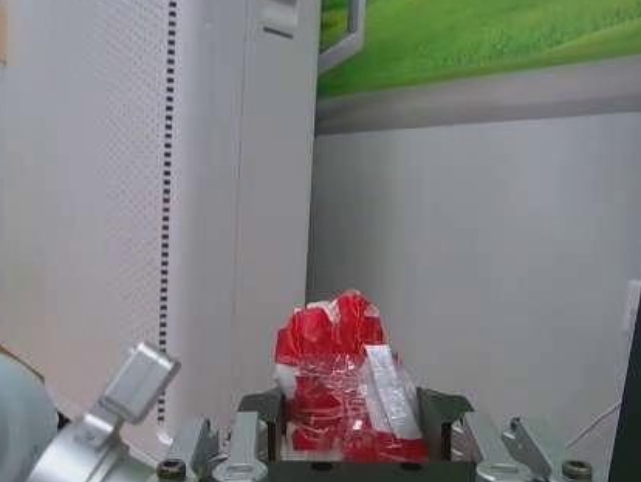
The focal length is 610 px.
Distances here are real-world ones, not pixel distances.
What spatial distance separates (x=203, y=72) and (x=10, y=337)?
3.455ft

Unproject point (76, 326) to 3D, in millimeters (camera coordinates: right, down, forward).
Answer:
(-487, 171, 1201)

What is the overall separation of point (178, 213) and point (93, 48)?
0.413 m

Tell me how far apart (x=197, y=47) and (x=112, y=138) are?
0.256m

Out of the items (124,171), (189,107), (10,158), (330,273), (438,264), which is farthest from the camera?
(10,158)

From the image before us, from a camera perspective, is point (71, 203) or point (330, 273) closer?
point (71, 203)

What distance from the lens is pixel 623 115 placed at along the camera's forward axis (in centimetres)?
93.1

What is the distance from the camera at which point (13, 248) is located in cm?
158.6

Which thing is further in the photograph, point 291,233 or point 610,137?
point 291,233

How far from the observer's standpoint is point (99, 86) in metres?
1.105

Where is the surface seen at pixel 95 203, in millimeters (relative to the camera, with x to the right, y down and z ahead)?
(-417, -68, 1124)

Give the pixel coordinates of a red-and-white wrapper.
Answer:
(338, 382)

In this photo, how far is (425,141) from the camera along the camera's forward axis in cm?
121.8

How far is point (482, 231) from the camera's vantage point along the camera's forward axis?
1119mm

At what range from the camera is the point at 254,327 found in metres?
1.045

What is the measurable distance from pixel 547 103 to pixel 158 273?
2.290ft

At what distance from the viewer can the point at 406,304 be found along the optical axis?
1.256 meters

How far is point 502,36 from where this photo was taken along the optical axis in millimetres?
1087
